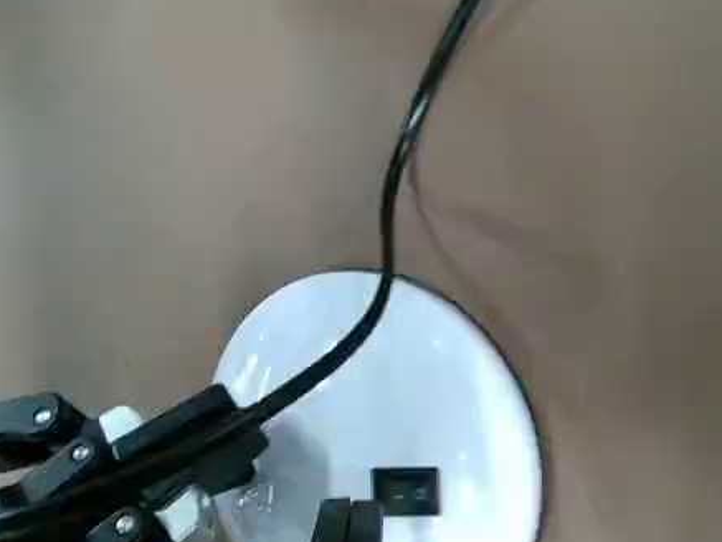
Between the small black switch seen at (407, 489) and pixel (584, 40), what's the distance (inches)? 5.9 in.
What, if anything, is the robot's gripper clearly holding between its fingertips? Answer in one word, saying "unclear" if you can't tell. Unclear
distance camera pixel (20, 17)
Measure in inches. 13.9 in.
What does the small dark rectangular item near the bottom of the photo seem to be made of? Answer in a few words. Black plastic
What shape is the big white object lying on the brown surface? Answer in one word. Round
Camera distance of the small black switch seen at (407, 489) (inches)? 8.1 in.
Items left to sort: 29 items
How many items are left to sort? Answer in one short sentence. There are 29 items left to sort.
